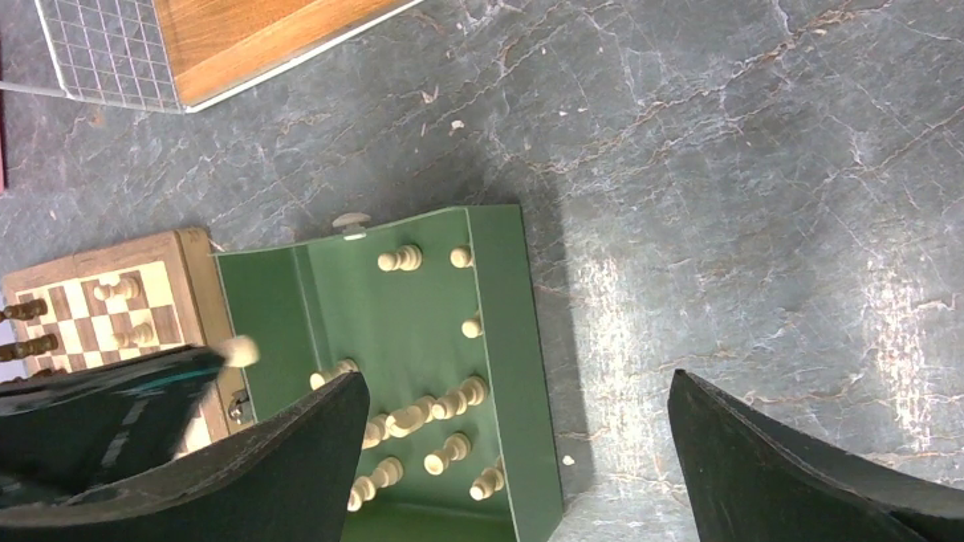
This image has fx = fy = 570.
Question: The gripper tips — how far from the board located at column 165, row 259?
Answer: 39.1 cm.

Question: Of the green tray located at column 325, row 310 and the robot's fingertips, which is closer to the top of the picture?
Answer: The green tray located at column 325, row 310.

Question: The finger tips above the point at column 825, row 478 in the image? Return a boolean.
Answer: True.

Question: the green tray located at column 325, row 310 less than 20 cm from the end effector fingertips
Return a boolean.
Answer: False

